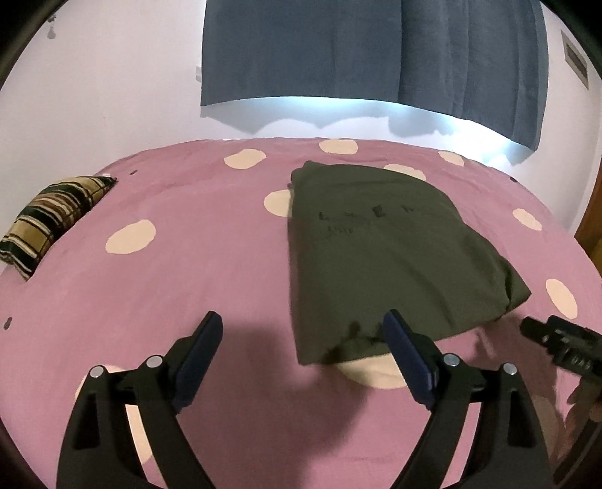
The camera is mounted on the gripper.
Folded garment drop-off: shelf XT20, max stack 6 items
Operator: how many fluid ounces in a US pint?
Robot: 16 fluid ounces
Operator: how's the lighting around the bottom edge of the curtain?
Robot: Bright, with light spilling out underneath
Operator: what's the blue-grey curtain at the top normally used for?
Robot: Covering a window to block light
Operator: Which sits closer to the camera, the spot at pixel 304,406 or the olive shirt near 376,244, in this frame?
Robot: the spot at pixel 304,406
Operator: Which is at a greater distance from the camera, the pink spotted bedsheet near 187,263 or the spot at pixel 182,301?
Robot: the pink spotted bedsheet near 187,263
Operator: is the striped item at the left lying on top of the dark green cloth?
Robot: No, it's off to the left, away from the green cloth.
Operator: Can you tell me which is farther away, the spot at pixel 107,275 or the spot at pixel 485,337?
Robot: the spot at pixel 107,275
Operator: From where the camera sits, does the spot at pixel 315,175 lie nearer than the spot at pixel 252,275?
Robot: no
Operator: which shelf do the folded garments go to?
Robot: They go to shelf XT20.
